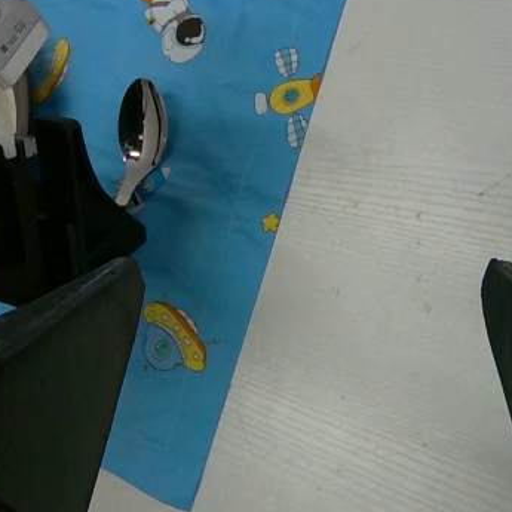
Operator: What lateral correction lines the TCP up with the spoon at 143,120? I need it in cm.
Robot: left 10.8
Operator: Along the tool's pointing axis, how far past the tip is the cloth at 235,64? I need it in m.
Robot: 0.233
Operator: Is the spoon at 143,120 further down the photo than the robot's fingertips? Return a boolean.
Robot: False
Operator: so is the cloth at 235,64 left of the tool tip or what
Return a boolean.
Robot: True
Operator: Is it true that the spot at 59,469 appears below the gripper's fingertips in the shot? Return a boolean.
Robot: True
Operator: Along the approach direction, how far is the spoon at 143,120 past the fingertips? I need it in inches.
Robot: 7.9
